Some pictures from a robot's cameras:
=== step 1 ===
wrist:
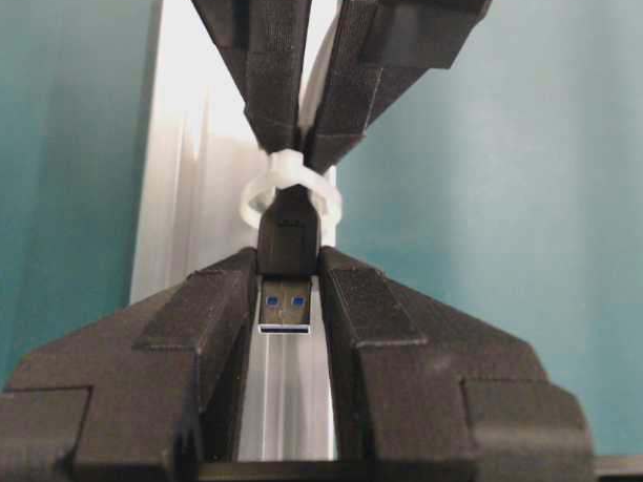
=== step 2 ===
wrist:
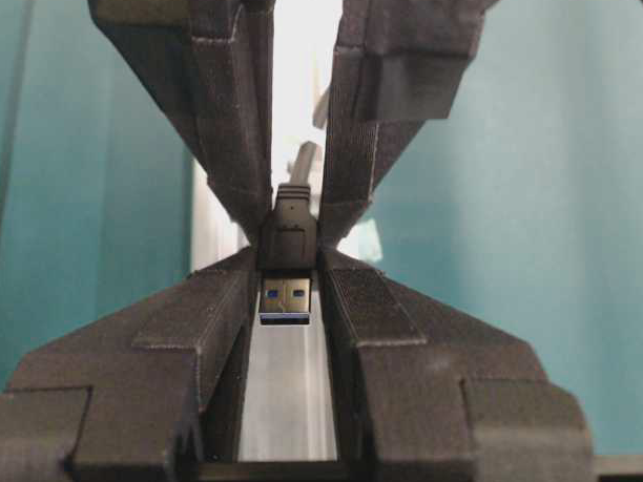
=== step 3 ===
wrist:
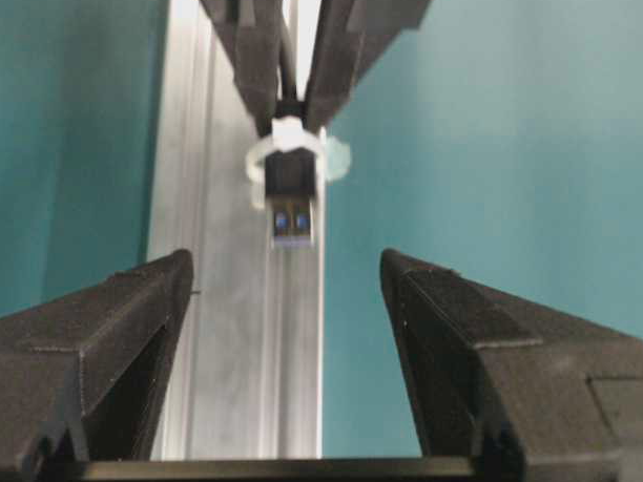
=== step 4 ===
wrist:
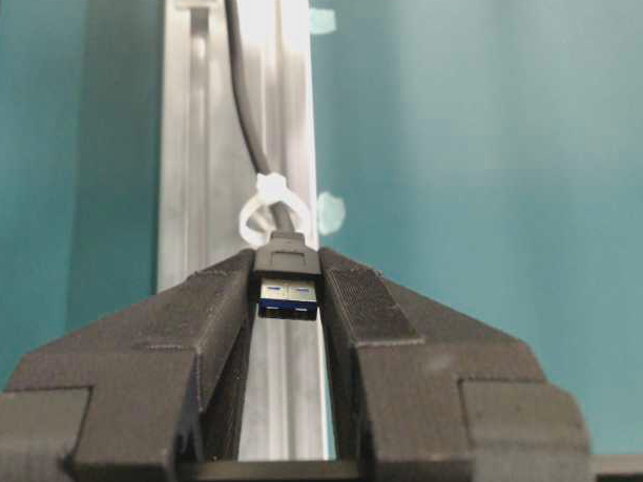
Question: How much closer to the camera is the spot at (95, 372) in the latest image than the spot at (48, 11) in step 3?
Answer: 7.7 inches

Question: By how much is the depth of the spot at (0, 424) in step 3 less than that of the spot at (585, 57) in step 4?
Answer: 8.9 inches

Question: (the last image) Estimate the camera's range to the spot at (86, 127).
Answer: about 11.4 inches

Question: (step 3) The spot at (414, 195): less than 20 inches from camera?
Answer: yep

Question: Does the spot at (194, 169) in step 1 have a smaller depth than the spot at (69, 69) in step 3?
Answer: yep

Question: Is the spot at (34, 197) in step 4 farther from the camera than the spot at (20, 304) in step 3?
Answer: yep

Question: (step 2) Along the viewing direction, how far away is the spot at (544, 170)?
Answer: about 10.8 inches

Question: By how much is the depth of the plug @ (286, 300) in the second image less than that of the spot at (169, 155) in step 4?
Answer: 3.9 inches

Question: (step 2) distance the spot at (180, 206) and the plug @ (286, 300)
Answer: about 4.9 inches

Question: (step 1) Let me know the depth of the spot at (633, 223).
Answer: about 9.2 inches

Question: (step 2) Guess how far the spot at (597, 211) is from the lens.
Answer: about 10.5 inches

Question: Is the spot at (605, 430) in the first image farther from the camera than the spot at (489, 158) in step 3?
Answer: nope

